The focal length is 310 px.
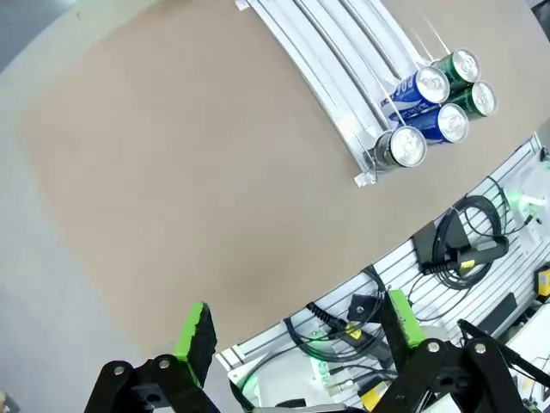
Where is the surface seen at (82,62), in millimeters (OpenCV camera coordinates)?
(-347, -268, 444)

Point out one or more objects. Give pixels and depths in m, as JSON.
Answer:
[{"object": "slatted panel", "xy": [405, 265], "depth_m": 0.660}]

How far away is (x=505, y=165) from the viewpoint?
657 millimetres

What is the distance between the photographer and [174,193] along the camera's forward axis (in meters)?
0.48

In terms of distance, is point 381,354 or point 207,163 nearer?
point 207,163

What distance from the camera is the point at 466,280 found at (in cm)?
65.6

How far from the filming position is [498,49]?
481mm

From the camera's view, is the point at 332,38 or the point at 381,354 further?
the point at 381,354

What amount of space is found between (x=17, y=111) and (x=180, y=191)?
1.335 ft

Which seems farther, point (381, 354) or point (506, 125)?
point (381, 354)

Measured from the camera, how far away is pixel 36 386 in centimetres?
137.1

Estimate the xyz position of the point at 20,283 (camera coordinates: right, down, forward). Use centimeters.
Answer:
(-144.2, 41.4, 130.9)

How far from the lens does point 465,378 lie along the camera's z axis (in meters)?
0.08

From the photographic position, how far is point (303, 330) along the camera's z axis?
2.146 feet

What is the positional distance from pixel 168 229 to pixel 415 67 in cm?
50.4

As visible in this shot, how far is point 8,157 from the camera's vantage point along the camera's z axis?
4.125 feet

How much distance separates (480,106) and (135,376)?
46.4cm

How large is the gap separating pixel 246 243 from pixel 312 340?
0.992 feet
